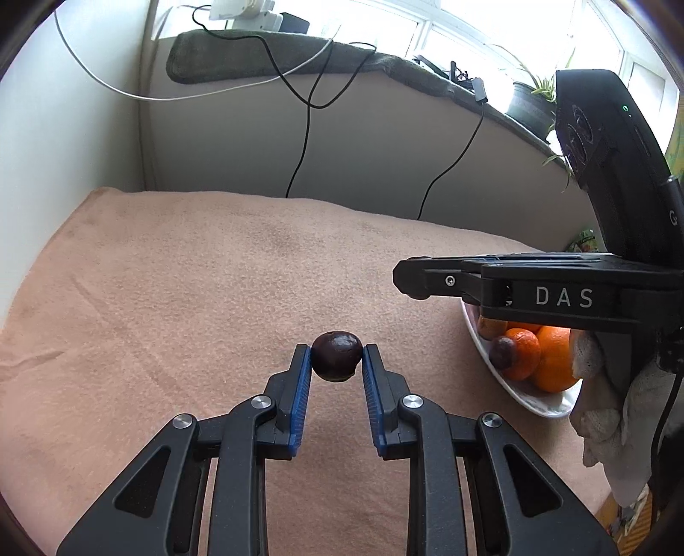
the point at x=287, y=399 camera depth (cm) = 8.0
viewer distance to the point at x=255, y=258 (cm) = 20.5
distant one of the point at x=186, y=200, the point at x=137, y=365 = point at x=186, y=200
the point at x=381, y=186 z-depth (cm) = 42.0
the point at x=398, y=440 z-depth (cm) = 6.6
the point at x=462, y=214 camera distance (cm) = 49.0
